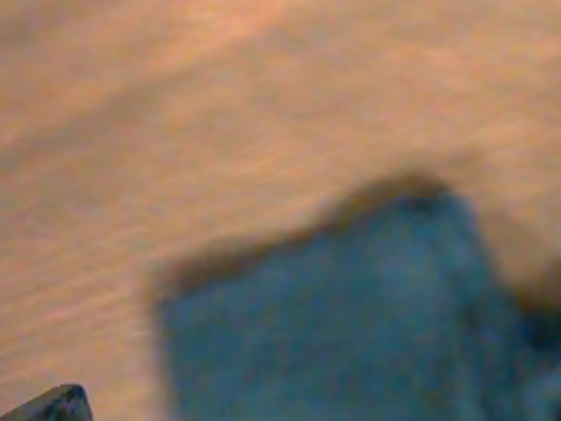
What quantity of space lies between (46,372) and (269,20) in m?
0.185

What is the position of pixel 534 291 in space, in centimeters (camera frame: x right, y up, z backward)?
(9.8, -3.2, -26.1)

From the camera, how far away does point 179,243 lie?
0.312 m

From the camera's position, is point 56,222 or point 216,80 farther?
point 56,222

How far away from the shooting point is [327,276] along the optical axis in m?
0.284

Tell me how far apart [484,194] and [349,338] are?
78 millimetres

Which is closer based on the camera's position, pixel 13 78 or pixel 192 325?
pixel 192 325

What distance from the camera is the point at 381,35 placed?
0.272 metres

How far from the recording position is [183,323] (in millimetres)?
304

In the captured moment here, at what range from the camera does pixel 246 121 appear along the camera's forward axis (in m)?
0.296

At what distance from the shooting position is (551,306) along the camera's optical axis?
0.259 metres

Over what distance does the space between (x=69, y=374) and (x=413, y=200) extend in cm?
17.3

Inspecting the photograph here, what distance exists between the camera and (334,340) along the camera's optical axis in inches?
11.18

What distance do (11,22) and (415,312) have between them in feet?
0.705

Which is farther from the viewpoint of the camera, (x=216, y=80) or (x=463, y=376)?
(x=216, y=80)

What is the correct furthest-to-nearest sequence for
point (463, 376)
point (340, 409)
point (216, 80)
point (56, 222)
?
point (56, 222), point (216, 80), point (340, 409), point (463, 376)

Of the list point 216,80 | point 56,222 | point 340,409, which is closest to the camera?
point 340,409

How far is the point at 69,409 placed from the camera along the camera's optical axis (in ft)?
0.324

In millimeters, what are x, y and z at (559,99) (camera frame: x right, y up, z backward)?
(106, 42, -250)

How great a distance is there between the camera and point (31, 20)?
32.7cm

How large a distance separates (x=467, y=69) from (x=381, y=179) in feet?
0.181

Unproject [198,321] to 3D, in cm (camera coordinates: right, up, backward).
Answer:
(-3.1, -4.5, -30.0)

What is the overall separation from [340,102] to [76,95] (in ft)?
0.384
